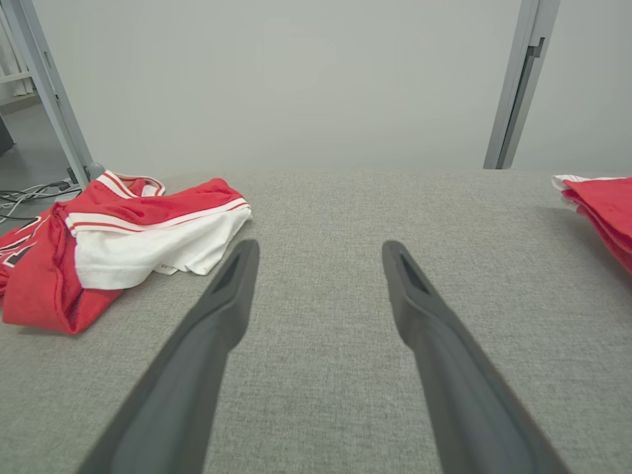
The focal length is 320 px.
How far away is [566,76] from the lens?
573mm

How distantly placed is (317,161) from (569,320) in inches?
23.92

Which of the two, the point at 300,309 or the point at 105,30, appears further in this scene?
the point at 105,30

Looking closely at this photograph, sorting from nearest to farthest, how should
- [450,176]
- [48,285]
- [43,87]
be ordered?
1. [48,285]
2. [450,176]
3. [43,87]

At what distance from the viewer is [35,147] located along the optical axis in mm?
1681

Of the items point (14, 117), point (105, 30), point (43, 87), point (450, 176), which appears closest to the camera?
point (450, 176)

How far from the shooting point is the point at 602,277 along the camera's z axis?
0.743 ft

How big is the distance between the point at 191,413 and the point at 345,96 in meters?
0.681

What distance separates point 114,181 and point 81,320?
16.7 cm

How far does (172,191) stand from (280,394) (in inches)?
12.87

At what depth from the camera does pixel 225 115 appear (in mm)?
719

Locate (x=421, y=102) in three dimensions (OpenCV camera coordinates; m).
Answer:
(0.215, -0.275, 0.637)

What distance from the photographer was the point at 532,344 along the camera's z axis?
0.624 feet

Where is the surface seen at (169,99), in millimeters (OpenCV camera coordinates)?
(-325, -306, 716)

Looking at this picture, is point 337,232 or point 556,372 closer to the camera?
point 556,372

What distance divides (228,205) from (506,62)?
0.587 metres

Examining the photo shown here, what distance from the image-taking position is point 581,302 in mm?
210

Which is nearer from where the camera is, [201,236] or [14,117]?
[201,236]

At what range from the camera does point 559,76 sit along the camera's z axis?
22.62 inches

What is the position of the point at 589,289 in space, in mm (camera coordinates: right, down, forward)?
(196, 38, 219)

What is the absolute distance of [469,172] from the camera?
0.420m

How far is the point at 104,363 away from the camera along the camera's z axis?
210mm

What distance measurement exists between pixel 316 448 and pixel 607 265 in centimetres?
25.2
